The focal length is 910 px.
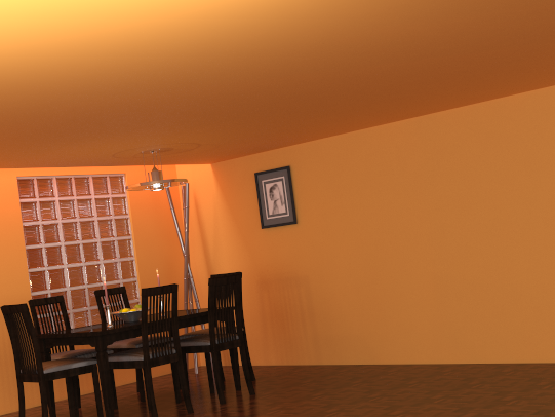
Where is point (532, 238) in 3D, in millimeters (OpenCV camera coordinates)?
(1612, 196, 5942)

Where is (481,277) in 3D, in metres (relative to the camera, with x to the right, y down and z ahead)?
(1.35, 0.46, 6.18)

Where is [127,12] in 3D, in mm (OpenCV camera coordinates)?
(-464, -605, 2808)

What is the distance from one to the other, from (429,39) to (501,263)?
2582 mm

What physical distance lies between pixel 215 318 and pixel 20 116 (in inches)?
82.6

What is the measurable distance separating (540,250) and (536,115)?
2.77ft

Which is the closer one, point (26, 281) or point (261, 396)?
point (261, 396)

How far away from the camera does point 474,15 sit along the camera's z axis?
11.7ft

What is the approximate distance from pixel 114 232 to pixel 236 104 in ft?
9.42

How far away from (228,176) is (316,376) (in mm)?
1959

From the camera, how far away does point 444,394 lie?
5188 millimetres

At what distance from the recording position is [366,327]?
678 centimetres

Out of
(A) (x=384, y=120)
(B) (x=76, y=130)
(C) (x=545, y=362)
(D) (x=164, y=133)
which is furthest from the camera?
(A) (x=384, y=120)

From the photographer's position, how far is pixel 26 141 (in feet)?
16.6

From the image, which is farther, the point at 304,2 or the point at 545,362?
the point at 545,362

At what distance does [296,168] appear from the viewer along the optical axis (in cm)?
712

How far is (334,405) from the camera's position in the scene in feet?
17.2

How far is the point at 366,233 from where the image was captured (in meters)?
6.74

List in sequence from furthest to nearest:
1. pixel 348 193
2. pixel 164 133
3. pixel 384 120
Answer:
pixel 348 193 > pixel 384 120 > pixel 164 133

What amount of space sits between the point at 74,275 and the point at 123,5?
4.56 metres

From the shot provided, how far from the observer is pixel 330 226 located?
6940 millimetres

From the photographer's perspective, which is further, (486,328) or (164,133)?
(486,328)

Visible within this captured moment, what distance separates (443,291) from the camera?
20.9 feet
